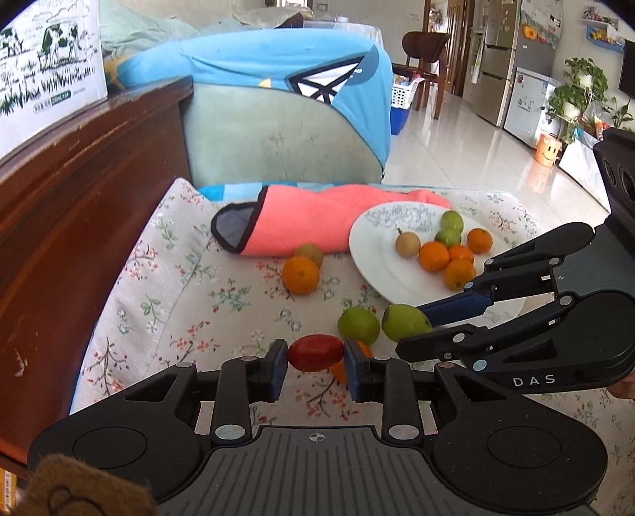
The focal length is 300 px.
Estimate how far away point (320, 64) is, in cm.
33.0
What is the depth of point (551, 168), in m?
1.759
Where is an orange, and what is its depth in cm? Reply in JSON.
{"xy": [301, 273], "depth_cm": 25.6}
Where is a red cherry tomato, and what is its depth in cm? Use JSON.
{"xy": [312, 353], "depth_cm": 14.9}
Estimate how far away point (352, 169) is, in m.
0.446
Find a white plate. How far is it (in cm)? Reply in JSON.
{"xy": [397, 278], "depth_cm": 27.6}
